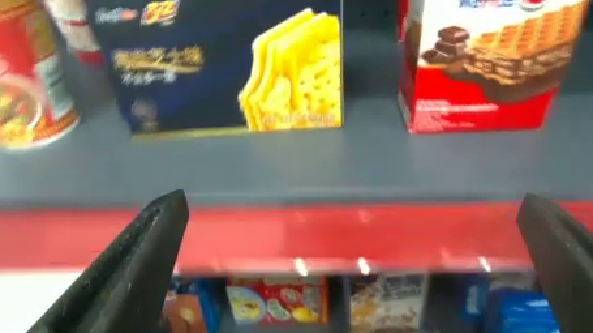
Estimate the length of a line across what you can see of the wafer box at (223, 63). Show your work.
Physical span ≈ 15.5 cm
Edge pixels: (106, 63), (340, 63)
Span in pixels = 340 - 106 = 234 px
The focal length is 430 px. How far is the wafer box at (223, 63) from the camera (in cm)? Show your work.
Distance = focal length · physical span / span in pixels = 430 · 15.5 / 234 = 28.5 cm
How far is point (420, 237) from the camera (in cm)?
26.7
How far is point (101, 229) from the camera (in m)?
0.268
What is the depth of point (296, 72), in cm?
29.2
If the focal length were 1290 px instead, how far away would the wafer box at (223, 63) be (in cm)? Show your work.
Distance = focal length · physical span / span in pixels = 1290 · 15.5 / 234 = 85.4 cm
